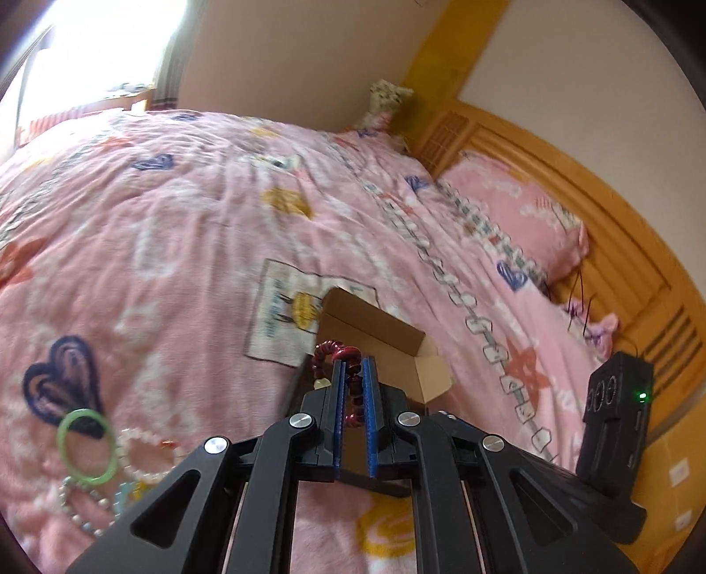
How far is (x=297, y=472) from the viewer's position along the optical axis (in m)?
0.066

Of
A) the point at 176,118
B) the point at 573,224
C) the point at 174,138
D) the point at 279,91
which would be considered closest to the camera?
the point at 174,138

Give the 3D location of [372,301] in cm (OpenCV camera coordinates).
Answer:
(3.3, -0.4, 42.1)

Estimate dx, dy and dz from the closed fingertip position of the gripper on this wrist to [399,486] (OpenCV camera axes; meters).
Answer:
(0.043, 0.127, 0.069)

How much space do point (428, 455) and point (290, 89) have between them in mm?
1904

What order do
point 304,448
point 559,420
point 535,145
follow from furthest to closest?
1. point 535,145
2. point 559,420
3. point 304,448

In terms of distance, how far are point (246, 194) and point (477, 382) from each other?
54.7 cm

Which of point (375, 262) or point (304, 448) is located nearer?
point (304, 448)

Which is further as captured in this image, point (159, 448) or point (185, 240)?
point (185, 240)

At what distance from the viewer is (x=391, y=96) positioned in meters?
1.327

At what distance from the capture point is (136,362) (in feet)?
0.686

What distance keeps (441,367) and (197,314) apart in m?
0.304

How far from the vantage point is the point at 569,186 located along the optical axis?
0.687m

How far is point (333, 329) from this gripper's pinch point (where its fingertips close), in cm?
21.2

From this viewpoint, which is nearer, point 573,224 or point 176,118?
point 573,224

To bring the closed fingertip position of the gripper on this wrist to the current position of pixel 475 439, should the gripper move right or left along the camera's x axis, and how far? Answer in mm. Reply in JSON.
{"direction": "right", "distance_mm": 38}

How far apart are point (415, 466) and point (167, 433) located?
235mm

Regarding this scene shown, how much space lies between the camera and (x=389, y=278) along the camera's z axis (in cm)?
47.5

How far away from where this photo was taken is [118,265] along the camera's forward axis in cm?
26.3

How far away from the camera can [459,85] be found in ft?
3.680

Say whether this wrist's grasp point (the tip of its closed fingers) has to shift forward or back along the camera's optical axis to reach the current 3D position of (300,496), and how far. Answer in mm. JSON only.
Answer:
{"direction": "forward", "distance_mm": 68}

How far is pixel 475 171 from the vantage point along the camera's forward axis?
3.128 ft

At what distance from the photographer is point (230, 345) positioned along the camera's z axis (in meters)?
0.267

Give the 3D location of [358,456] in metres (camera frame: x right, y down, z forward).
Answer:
(0.006, 0.124, 0.196)

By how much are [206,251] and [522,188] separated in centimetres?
102.6

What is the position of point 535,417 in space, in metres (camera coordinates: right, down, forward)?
(0.334, 0.205, 0.379)

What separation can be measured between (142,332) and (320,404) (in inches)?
10.09
